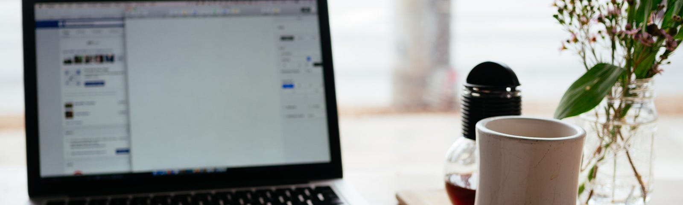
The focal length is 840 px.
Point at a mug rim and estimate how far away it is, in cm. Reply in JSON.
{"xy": [496, 133], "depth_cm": 64.2}
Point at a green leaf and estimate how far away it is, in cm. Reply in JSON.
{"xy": [588, 90], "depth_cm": 70.5}
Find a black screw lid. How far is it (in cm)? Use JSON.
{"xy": [489, 95], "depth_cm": 74.9}
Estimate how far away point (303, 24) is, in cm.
85.7
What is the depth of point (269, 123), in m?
0.84
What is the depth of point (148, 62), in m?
0.83
